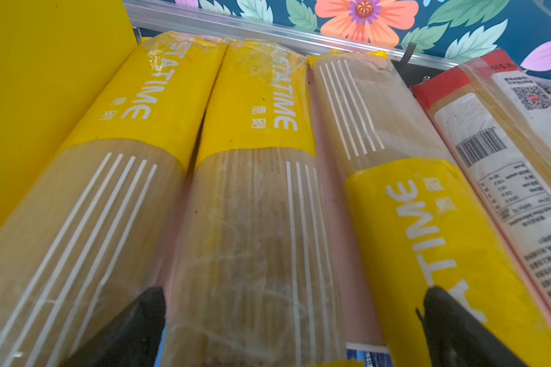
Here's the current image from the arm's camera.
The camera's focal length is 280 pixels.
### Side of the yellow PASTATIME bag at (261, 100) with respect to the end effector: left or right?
Left

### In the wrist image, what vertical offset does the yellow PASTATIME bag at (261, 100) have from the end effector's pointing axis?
28 millimeters up

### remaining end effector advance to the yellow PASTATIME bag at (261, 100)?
123 millimeters

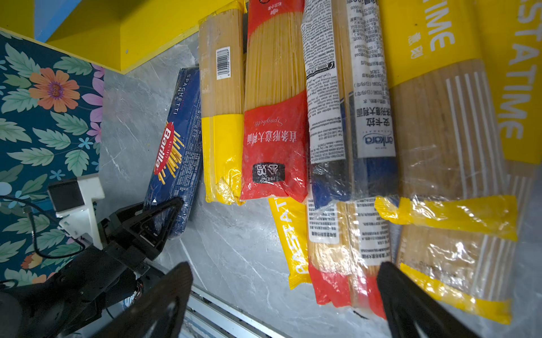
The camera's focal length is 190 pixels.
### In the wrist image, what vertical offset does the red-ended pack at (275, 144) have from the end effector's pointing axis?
10 millimeters up

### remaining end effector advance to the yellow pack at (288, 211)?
122 millimeters

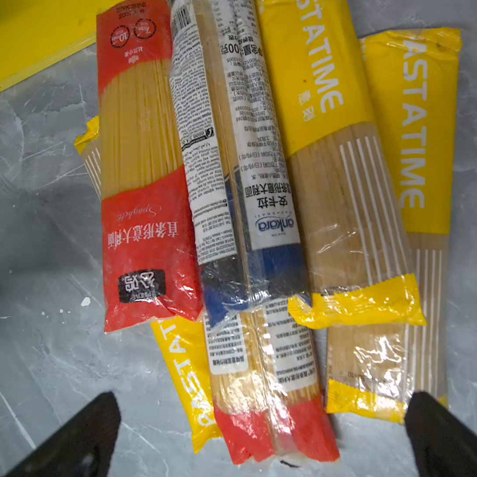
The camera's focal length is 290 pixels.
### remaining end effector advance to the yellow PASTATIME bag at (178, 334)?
128 millimeters

